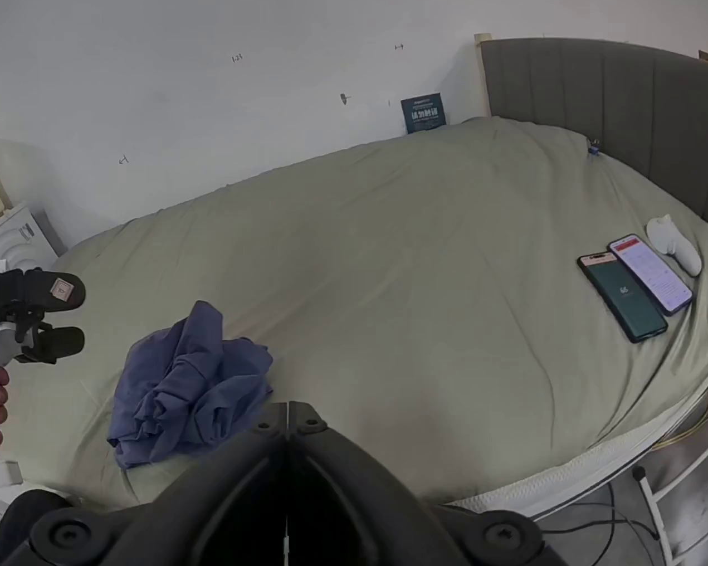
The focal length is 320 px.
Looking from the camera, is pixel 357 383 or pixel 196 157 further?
pixel 196 157

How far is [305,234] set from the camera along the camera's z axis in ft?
2.084

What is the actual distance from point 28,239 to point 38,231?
86 millimetres

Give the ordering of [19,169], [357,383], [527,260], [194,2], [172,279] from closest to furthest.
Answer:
[357,383]
[527,260]
[172,279]
[194,2]
[19,169]

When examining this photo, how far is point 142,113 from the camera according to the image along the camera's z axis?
3.145 ft

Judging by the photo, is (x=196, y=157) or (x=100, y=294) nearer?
(x=100, y=294)

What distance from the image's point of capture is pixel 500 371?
0.324 metres

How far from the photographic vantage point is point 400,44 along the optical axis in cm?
99.9

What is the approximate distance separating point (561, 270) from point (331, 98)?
3.412 feet

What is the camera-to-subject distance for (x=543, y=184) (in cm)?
58.3

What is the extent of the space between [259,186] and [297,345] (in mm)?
747

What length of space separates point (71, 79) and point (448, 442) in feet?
5.563

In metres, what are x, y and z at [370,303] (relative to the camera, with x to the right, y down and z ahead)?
(0.024, 0.028, 0.445)

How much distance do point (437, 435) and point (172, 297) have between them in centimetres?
53.3

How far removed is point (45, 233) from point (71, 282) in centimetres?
175.6

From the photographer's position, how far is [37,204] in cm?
103.1

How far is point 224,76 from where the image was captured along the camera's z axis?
37.67 inches

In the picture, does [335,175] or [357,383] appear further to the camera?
[335,175]

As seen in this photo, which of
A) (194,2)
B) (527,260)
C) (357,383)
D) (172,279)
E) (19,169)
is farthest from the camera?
(19,169)

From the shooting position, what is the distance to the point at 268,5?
830 millimetres

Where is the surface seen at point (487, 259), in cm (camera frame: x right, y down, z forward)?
(20.6, -3.4, 46.3)

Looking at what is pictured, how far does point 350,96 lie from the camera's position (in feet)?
3.595

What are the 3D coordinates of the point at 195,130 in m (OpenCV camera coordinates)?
(-0.612, -0.621, 1.054)
